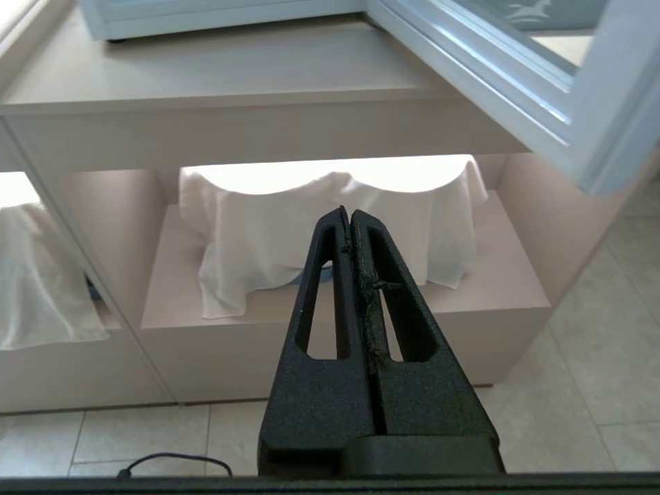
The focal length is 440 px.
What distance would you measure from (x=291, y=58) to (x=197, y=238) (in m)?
0.565

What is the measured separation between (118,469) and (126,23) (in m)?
0.995

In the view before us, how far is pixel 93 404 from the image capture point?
3.631 ft

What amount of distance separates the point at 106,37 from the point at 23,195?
15.27 inches

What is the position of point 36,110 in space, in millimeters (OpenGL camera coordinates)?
(-320, 149, -474)

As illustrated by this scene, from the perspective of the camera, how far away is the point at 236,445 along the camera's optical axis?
1097 millimetres

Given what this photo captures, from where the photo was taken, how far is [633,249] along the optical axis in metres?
1.521

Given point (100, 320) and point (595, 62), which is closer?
point (595, 62)

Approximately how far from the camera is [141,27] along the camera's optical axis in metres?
0.529

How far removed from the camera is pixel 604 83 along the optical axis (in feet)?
1.014

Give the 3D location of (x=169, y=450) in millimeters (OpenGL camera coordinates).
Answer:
(-397, -501, -1086)

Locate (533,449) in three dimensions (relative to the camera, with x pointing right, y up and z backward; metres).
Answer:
(0.501, -0.500, -1.122)

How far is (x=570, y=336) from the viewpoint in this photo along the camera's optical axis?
4.317 feet

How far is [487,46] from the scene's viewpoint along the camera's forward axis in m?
0.411

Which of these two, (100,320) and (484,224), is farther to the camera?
(484,224)

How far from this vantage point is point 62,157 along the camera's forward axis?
21.00 inches

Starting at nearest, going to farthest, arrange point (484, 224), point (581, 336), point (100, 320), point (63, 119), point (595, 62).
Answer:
point (595, 62) < point (63, 119) < point (100, 320) < point (484, 224) < point (581, 336)

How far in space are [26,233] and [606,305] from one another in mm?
1515

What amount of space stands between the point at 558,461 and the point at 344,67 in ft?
3.504

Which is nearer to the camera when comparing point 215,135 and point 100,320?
point 215,135

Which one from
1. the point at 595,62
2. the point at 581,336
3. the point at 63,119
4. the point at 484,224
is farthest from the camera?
the point at 581,336

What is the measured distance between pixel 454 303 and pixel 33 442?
1.074 metres

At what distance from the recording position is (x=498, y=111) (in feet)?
1.316
